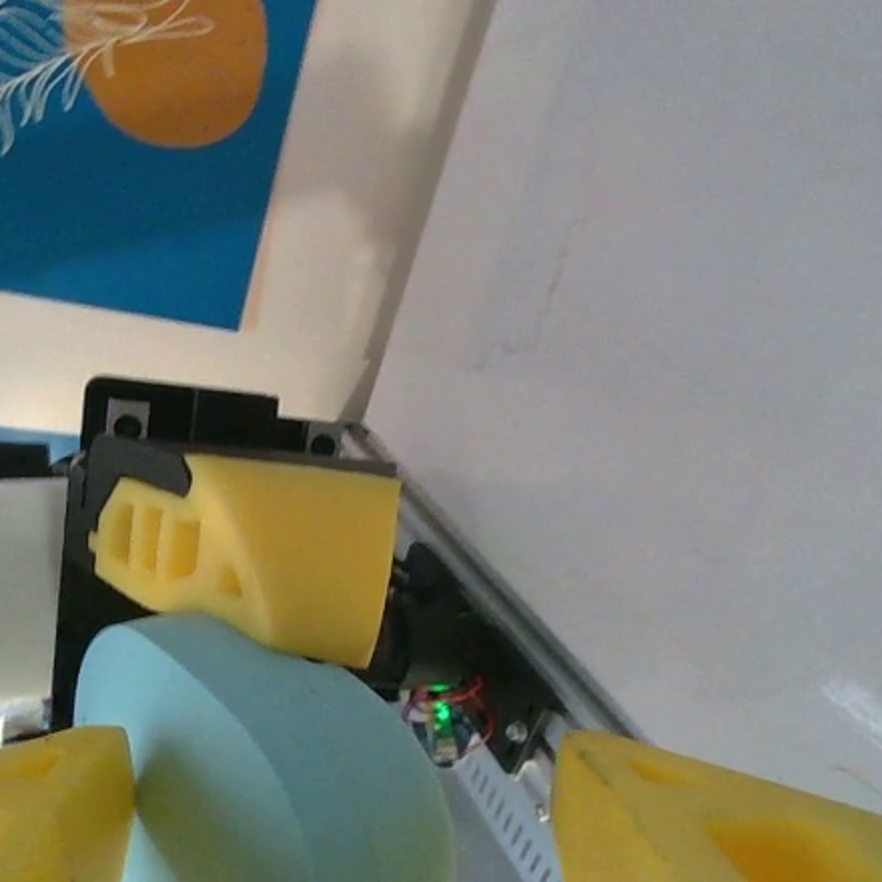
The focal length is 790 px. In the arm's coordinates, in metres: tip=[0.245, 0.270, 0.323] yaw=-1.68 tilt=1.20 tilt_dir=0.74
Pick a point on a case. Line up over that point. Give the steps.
Case: pixel (267, 802)
Going straight down, the gripper lands at: (344, 763)
Gap right in the image ≈ 0.008 m, after correcting for the viewing angle (in raw pixels, the point is left of the landing spot)
Gap up in the image ≈ -0.002 m
Image right, in the arm's axes = (cos(yaw), sin(yaw)) = (cos(-1.68), sin(-1.68)) = (-0.109, -0.994)
Image up, in the arm's axes = (-sin(yaw), cos(yaw)) = (0.994, -0.109)
Move = gap right × image right + gap up × image up = 0.008 × (-0.109, -0.994) + (-0.002) × (0.994, -0.109) = (-0.003, -0.008) m
Goal = tip + move = (0.245, 0.270) + (-0.003, -0.008) = (0.242, 0.262) m
Length of the move = √((-0.003)² + (-0.008)²) = 0.009 m
Already lined up (within 0.02 m)? 0.009 < 0.02, so yes
